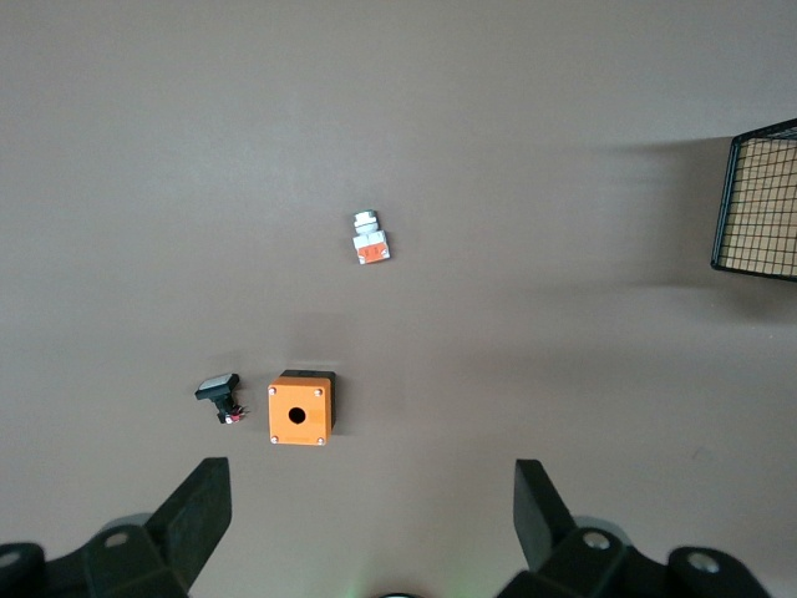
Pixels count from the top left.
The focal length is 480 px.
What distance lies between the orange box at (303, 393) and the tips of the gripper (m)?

0.443 m away.

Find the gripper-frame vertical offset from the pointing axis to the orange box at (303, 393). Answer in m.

Go 0.083 m down.

